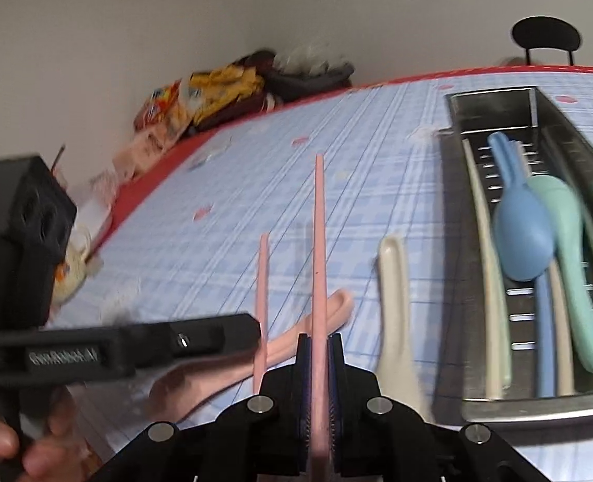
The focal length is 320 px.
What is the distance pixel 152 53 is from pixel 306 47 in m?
0.54

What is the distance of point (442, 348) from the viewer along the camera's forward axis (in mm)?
134

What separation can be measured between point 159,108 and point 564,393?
0.96 m

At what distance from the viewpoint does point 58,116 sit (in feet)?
2.11

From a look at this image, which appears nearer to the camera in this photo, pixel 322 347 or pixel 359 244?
pixel 322 347

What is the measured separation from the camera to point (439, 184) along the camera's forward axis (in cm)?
22.9

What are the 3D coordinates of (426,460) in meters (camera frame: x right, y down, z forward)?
(0.028, 0.048, 0.054)

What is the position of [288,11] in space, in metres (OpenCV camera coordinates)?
(-0.051, -0.957, 1.087)

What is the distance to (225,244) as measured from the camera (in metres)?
0.29

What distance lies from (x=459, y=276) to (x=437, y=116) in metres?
0.24

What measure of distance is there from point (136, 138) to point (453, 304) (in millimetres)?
880

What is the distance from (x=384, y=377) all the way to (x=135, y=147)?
841 millimetres

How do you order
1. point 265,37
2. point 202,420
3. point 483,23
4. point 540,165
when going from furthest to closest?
point 265,37 > point 483,23 > point 540,165 > point 202,420

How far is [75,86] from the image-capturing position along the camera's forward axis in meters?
0.68

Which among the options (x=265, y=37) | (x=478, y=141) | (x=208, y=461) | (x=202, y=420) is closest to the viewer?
(x=208, y=461)

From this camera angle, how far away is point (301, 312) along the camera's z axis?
0.627 feet

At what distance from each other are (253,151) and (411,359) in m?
0.41

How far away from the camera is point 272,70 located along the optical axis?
3.330ft

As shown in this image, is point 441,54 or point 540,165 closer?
point 540,165

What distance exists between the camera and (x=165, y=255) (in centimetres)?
33.4

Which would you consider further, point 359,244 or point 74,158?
point 74,158

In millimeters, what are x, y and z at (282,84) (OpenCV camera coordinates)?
(-51, -523, 986)

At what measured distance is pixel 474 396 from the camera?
3.02 inches
